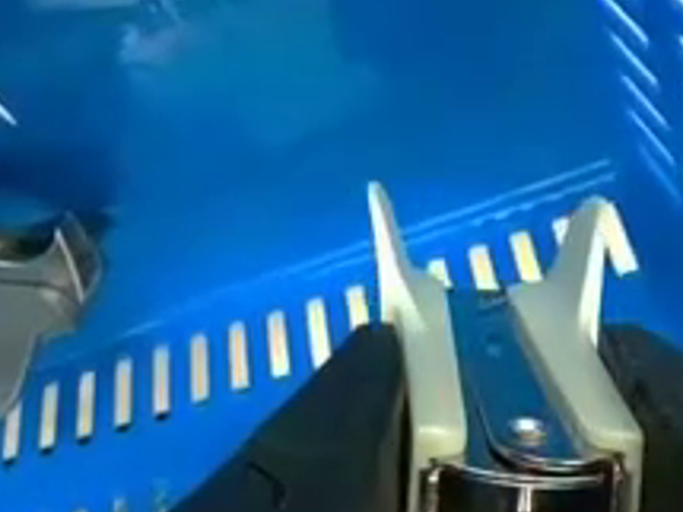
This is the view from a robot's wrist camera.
measured depth of the point at (640, 297): 14.9 cm
closest between the blue slotted basket at (335, 1) and the silver metal staple remover at (497, 427): the silver metal staple remover
direct distance the dark pivot at (506, 504)–the point at (239, 103): 9.2 cm
depth to the dark pivot at (506, 504): 8.0 cm
the blue slotted basket at (335, 1) / the silver metal staple remover at (497, 427) distance: 7.7 cm
estimated 3D distance, the point at (589, 173) to the point at (347, 262): 4.4 cm
